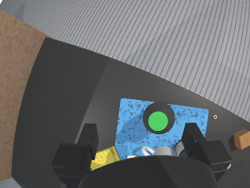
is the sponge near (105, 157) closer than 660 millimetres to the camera yes
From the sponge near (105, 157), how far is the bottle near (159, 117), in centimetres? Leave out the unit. 24.6
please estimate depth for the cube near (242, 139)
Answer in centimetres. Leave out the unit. 29.2
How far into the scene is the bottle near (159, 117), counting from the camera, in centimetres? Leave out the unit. 21.5
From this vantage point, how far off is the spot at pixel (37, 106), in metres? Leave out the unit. 0.516
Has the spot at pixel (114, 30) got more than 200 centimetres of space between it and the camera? no
